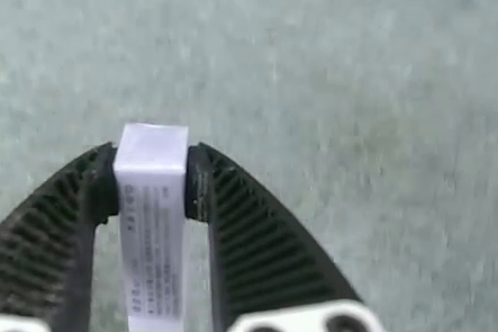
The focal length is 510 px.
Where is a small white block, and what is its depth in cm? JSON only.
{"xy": [154, 245], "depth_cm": 13.7}
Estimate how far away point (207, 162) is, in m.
0.13
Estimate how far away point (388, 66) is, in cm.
30.9
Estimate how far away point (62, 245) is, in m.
0.10
